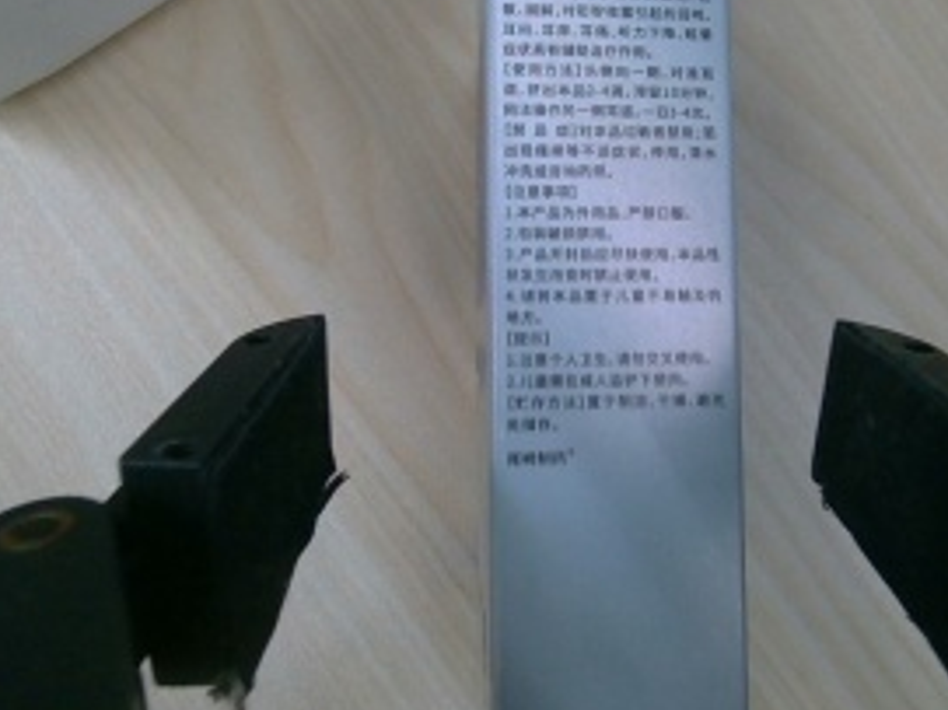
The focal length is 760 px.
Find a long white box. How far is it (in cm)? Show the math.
Position in the image: (610, 271)
Endpoints: (489, 308), (731, 307)
Span in pixels = sqrt((731 - 489)^2 + (308 - 307)^2) = 242 px
Actual span: about 3.4 cm
Distance from the camera = focal length * actual span / span in pixels = 760 * 3.4 / 242 = 10.7 cm
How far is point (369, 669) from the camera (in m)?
0.187
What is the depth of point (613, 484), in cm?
10.4
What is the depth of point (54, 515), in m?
0.065
